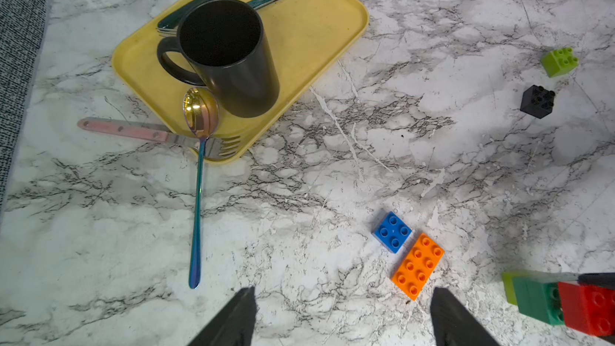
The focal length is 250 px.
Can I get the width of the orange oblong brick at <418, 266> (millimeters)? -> 32
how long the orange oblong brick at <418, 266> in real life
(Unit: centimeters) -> 6
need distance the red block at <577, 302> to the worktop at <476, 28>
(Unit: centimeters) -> 35
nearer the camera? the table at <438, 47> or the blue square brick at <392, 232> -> blue square brick
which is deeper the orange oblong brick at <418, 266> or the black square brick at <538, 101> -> black square brick
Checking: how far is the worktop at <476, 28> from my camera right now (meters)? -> 0.38
